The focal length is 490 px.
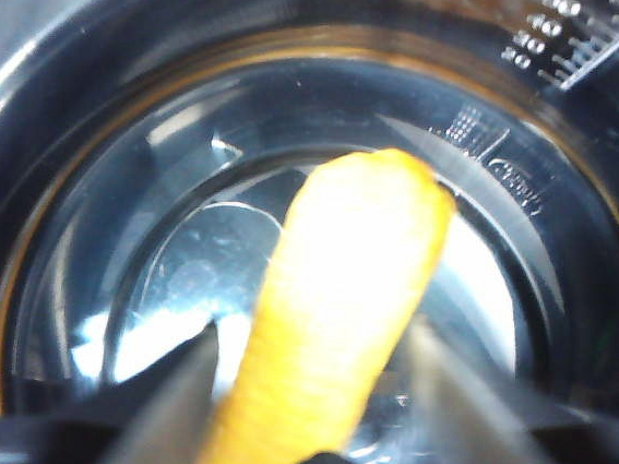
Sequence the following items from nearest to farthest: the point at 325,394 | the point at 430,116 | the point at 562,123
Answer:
the point at 325,394, the point at 562,123, the point at 430,116

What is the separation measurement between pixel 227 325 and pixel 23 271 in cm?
6.1

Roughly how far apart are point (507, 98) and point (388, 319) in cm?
7.4

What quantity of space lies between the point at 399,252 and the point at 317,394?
0.117 feet

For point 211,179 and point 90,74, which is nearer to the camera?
point 90,74

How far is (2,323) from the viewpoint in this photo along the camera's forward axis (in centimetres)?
13.3

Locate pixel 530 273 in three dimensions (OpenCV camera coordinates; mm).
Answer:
(72, 14, 161)

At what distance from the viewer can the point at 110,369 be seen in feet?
0.539

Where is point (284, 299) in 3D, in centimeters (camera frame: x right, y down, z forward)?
(-0.6, 1.5, 11.1)

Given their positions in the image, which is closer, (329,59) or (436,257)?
(436,257)

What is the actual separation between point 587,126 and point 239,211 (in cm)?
10.6

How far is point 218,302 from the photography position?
0.545ft

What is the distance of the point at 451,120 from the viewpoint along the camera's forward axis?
0.151 m

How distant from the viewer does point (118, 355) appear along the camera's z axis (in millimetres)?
165

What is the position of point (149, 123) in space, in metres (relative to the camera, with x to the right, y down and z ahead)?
(-0.046, -0.031, 0.144)

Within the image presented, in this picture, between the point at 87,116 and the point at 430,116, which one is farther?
the point at 430,116

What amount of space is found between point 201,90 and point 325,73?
1.45 inches

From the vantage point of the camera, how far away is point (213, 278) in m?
0.167

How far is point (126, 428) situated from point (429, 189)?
7.6 cm

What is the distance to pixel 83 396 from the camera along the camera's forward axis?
0.154 metres

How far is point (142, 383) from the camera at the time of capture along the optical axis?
9.1cm

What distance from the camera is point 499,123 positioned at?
0.144 metres

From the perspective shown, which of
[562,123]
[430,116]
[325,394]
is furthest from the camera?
[430,116]
